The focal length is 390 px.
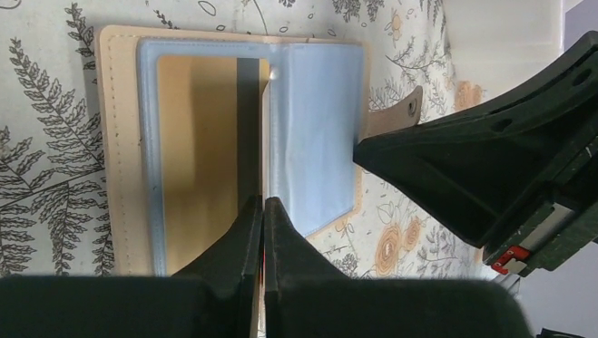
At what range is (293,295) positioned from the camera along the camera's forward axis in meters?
0.038

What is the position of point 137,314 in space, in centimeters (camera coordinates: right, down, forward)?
(-1.3, 1.2, 3.1)

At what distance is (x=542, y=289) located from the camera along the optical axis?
737 millimetres

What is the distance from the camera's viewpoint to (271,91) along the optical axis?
0.567ft

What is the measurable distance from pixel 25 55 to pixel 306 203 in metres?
0.138

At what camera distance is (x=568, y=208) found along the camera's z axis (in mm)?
164

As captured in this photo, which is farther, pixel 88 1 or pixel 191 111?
pixel 191 111

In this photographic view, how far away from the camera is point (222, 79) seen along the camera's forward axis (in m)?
0.150

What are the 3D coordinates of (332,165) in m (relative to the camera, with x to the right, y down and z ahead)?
(0.018, -0.002, 0.214)

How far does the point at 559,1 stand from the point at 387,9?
11.2 centimetres

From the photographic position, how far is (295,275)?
0.077 meters

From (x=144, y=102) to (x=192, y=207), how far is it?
45mm

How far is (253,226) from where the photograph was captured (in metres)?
0.108

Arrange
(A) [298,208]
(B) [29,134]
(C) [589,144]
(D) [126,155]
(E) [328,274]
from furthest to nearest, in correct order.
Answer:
(A) [298,208] → (C) [589,144] → (D) [126,155] → (B) [29,134] → (E) [328,274]

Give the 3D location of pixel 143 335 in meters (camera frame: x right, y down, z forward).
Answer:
(-0.012, 0.013, 0.030)

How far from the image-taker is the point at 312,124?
19.5 centimetres

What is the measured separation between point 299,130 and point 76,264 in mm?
110

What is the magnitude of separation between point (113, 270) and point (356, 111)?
149 mm

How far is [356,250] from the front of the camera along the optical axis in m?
0.264

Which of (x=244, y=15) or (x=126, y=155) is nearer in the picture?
(x=126, y=155)

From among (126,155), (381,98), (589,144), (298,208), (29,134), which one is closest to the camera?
(29,134)

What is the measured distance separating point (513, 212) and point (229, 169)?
0.427ft

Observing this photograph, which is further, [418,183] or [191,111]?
[418,183]
